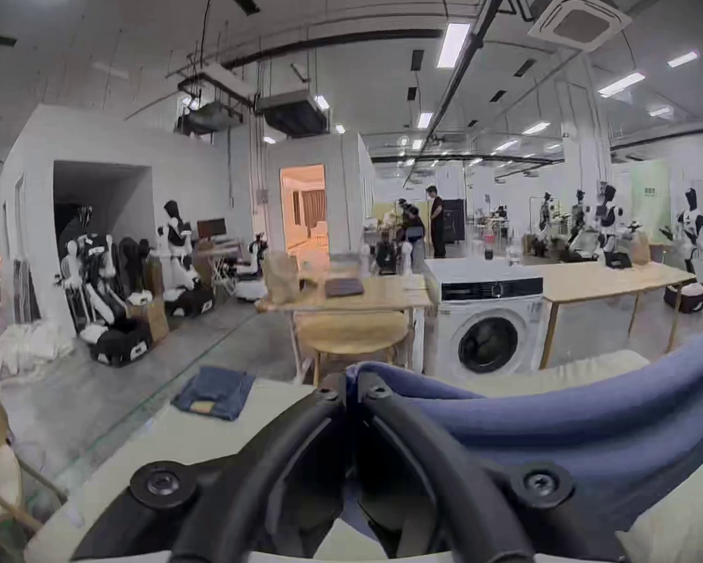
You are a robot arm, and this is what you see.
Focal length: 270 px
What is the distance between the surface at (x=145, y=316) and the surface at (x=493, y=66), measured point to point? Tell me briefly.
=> Best guess: 8.96m.
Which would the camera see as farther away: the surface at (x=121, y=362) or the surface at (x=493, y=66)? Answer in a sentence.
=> The farther one is the surface at (x=493, y=66).
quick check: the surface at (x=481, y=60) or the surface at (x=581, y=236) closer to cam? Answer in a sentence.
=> The surface at (x=581, y=236) is nearer.
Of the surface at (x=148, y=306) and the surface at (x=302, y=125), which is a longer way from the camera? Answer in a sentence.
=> My answer is the surface at (x=302, y=125).
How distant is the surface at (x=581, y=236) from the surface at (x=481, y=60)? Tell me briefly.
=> About 5.04m apart.
